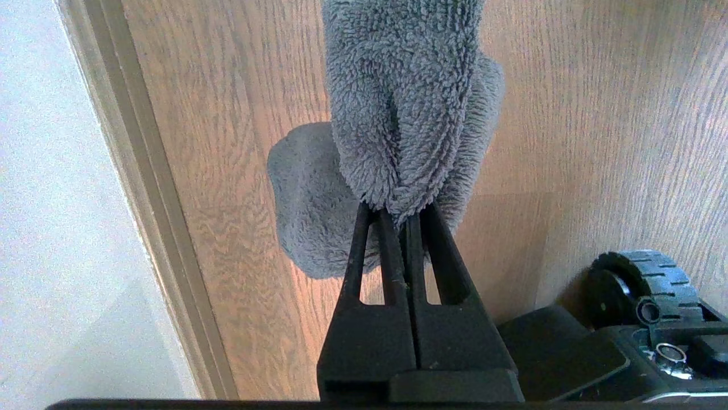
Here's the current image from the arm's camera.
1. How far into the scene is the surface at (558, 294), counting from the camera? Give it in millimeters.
560
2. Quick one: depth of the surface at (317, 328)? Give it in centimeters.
58.6
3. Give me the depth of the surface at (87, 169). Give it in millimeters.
352
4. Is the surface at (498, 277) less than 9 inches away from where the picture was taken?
no
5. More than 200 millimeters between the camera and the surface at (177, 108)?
yes
